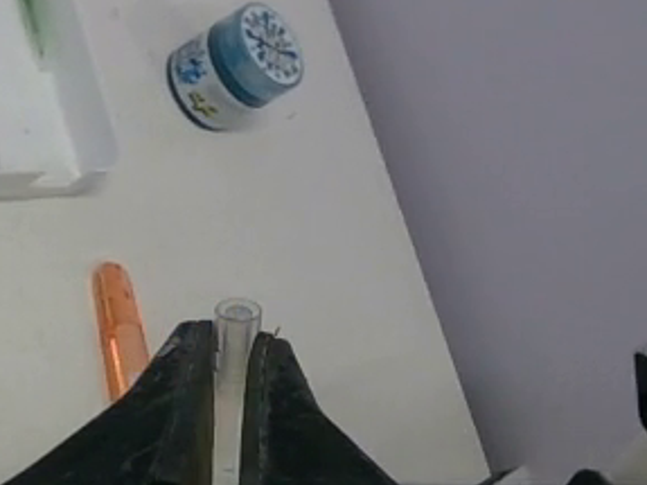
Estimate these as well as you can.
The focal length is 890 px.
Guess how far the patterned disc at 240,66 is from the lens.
57.3 centimetres
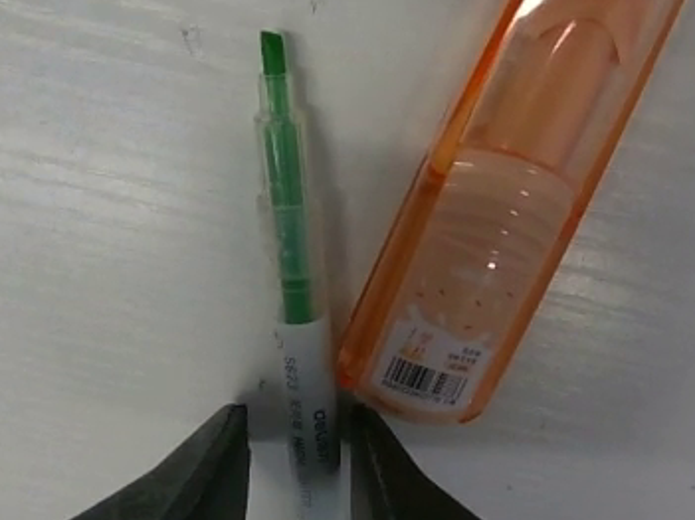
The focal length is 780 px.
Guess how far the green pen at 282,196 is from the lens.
12.3 centimetres
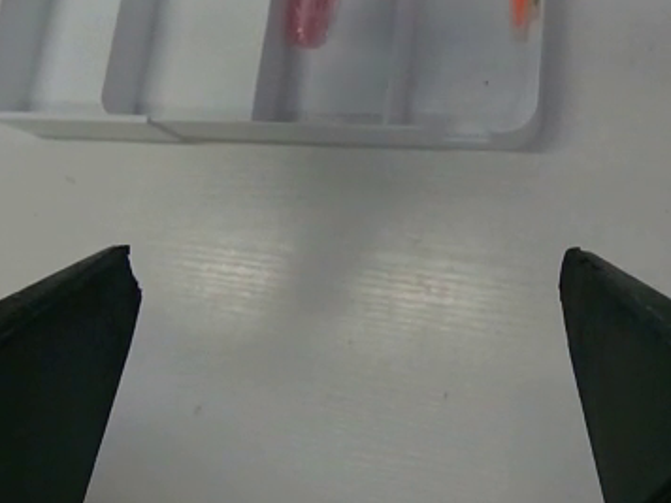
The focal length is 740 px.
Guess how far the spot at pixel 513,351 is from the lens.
38.7 centimetres
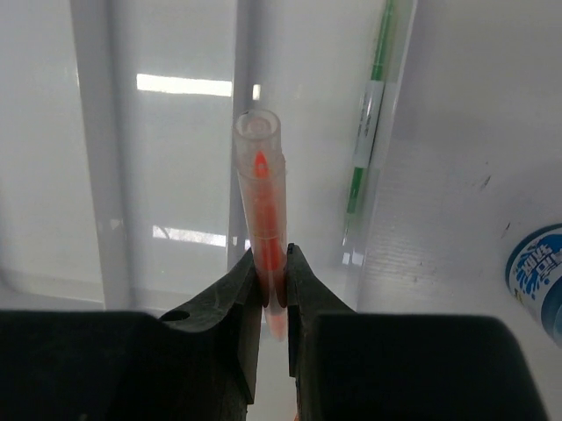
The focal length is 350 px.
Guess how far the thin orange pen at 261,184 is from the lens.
10.0 centimetres
